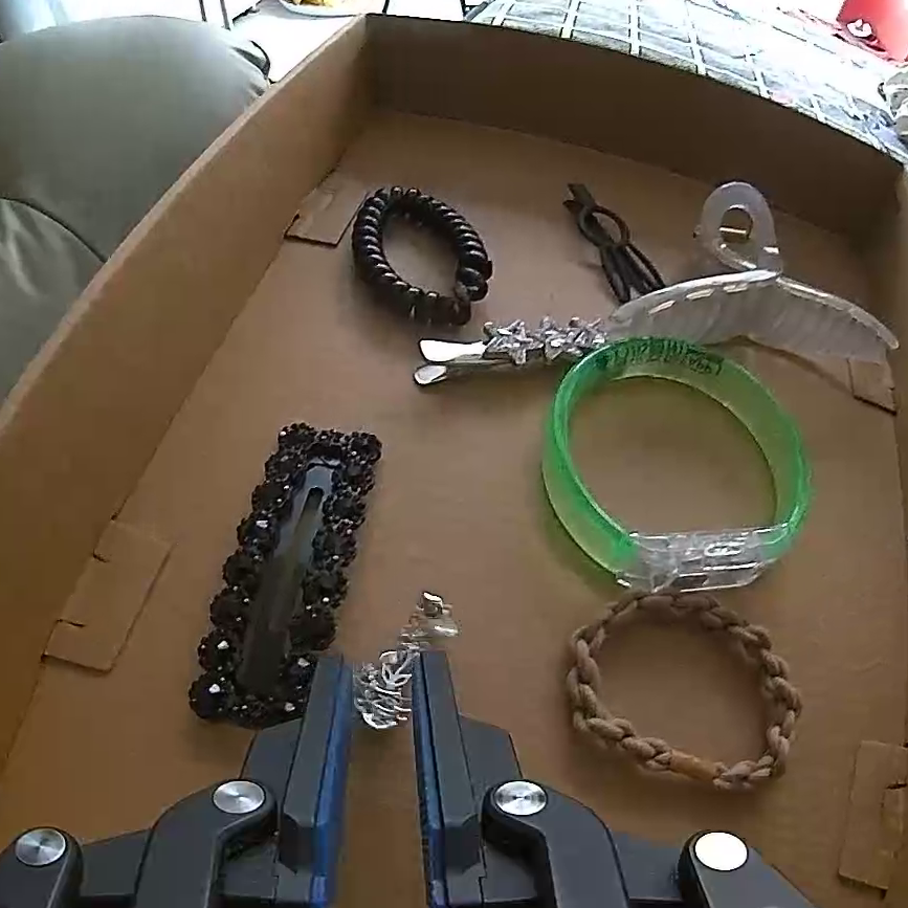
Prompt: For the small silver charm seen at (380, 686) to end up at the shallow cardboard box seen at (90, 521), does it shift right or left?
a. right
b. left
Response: b

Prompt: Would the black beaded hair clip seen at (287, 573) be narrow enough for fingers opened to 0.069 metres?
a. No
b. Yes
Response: b

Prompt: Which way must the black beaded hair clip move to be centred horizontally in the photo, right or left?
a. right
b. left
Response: a

